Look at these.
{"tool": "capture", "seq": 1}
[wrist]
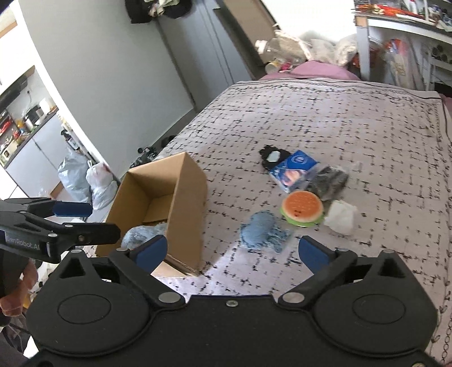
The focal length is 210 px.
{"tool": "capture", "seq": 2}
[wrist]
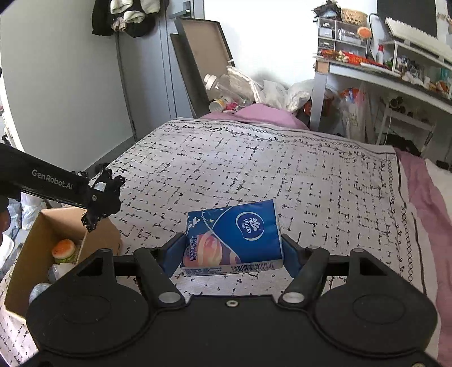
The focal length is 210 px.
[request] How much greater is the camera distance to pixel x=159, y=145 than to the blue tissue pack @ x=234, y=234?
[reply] Roughly 17.5 inches.
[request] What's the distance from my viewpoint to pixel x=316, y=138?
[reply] Roughly 21.5 inches.
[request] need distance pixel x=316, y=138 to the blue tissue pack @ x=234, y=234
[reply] Roughly 19.8 inches.
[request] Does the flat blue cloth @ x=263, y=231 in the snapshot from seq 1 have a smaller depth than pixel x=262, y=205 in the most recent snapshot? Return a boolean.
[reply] False
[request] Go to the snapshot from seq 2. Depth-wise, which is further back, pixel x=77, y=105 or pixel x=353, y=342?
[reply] Pixel x=77, y=105.
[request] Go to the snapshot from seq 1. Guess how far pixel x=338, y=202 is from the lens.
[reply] Roughly 10.4 inches.
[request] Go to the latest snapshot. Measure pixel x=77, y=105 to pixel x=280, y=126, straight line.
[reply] Roughly 51.7 inches.
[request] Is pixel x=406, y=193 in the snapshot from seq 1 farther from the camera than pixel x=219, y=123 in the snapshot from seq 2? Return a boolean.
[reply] False
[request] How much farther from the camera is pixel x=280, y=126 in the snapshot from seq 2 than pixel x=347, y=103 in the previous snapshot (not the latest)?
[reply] 8.6 inches.
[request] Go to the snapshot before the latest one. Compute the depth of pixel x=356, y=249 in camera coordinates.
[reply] Roughly 9.3 inches.
